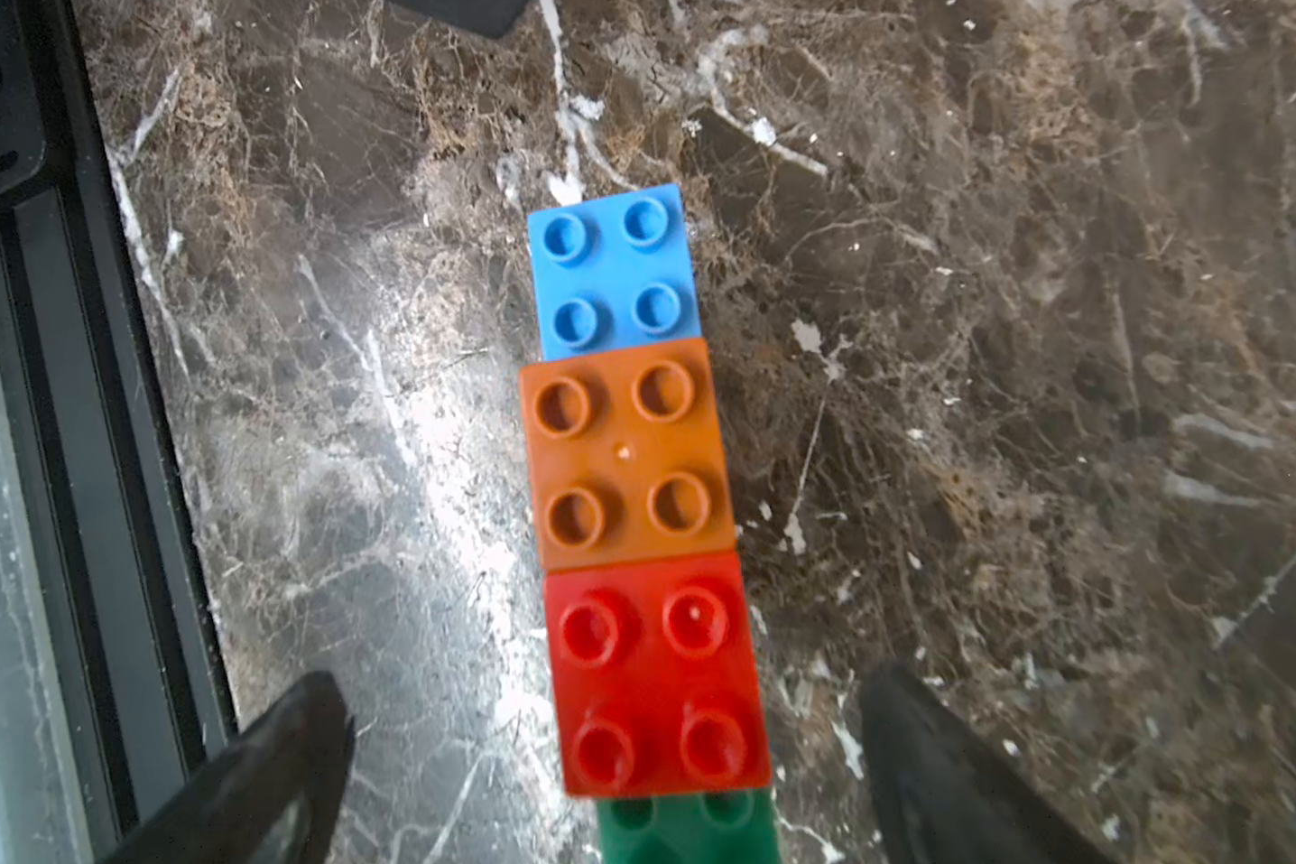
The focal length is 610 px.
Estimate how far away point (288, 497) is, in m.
0.21
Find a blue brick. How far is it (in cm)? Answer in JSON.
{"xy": [615, 274], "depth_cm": 11.8}
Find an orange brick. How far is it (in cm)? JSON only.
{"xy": [624, 456], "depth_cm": 9.4}
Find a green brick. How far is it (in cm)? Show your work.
Location: (689, 850)
Edge pixels: (602, 857), (778, 844)
Size in the image = √((778 − 602)² + (857 − 844)²) = 176 px
Real size ≈ 2.9 cm
Depth = focal length × real size ÷ size in the image = 610 × 2.9 ÷ 176 = 10.1 cm
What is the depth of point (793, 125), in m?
0.20
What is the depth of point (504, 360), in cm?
20.2
